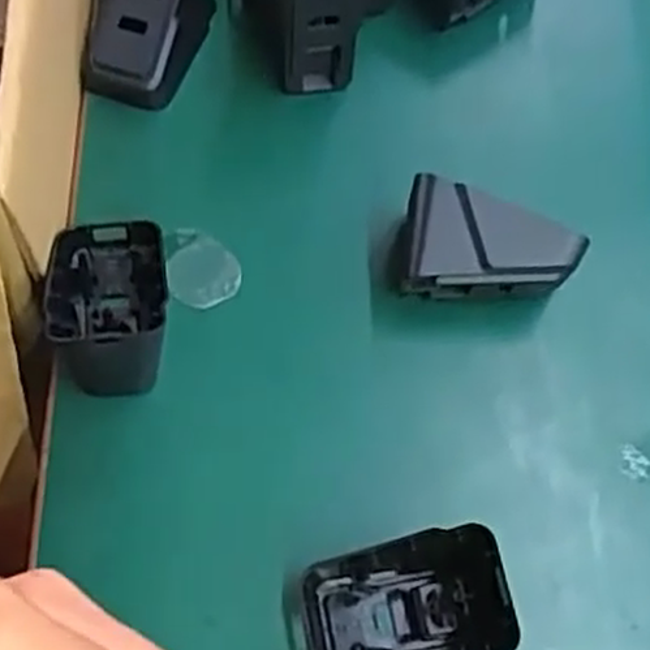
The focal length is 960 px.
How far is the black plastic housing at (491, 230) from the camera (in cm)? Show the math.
Edge pixels: (403, 221), (575, 270)
Actual size ≈ 6.9 cm
Apparent size = sqrt((575 - 403)^2 + (270 - 221)^2) = 179 px
Depth = focal length * actual size / apparent size = 960 * 6.9 / 179 = 37.0 cm
